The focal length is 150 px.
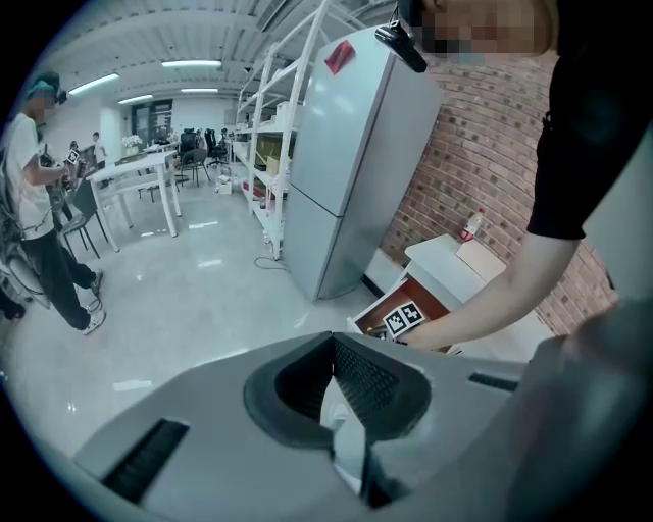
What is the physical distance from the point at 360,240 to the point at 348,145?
537mm

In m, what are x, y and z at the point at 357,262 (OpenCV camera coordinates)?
(0.206, 0.031, 1.099)

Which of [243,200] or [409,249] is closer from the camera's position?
[409,249]

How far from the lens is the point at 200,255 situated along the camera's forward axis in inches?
44.38

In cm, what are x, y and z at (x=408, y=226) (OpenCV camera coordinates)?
(55.5, -22.0, 99.5)

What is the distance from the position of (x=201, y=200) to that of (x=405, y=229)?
2.691 meters

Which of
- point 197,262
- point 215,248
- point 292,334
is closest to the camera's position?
point 292,334

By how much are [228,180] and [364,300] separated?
2652 millimetres

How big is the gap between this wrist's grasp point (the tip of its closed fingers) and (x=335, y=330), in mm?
968

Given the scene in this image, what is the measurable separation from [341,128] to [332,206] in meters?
0.331

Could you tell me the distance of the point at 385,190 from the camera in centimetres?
74.7

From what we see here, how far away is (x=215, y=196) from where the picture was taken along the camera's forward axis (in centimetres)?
202.7

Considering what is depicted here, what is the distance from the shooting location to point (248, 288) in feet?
3.419

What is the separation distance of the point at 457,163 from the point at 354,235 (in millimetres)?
749

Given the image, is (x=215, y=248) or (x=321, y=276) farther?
(x=215, y=248)

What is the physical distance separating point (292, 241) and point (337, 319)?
642mm

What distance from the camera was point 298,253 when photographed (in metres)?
1.040

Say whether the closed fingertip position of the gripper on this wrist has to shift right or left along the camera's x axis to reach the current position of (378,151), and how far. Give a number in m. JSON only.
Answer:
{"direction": "right", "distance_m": 0.196}

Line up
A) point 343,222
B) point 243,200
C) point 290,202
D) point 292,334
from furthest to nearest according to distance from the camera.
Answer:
1. point 243,200
2. point 290,202
3. point 292,334
4. point 343,222

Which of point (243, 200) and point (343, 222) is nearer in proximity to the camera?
point (343, 222)

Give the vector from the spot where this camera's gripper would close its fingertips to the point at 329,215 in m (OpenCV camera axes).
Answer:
(-0.008, -0.252, 0.591)

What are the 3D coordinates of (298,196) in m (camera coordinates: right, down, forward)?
(-0.182, -0.370, 0.869)

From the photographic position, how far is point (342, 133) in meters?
0.514

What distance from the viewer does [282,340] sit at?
0.839 m

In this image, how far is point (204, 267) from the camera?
3.442 ft

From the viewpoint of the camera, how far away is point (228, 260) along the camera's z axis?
1.179 meters

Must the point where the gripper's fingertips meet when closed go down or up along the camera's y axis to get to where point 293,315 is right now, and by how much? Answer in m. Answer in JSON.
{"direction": "down", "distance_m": 0.331}
